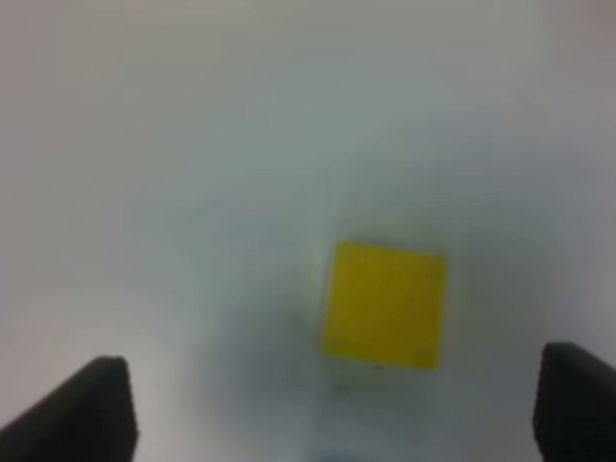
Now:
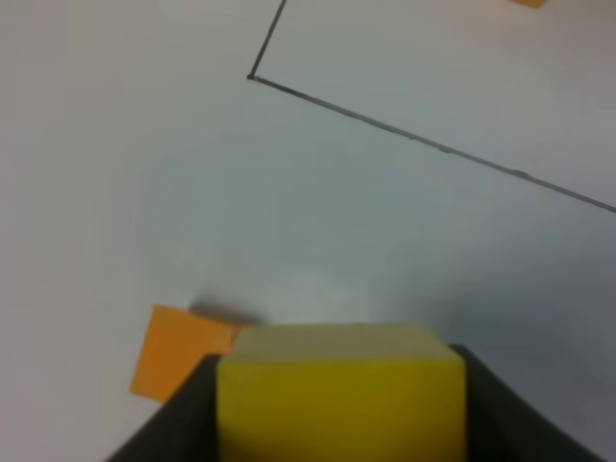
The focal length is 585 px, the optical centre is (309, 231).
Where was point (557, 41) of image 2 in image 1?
out of view
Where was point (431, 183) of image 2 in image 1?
out of view
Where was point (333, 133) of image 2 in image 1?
out of view
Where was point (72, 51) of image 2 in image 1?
out of view
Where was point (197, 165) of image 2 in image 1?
out of view
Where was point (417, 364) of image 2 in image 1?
moved
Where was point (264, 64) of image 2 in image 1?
out of view
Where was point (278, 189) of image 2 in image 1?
out of view
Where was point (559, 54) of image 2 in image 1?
out of view
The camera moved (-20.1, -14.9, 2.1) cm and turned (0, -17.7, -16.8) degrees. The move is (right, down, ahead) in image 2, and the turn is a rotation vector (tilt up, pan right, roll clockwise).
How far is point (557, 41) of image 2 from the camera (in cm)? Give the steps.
In image 1: out of view, so can't triangulate
Estimated depth: about 28.9 cm
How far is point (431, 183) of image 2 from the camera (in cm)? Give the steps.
In image 1: out of view, so can't triangulate
Estimated depth: about 29.0 cm
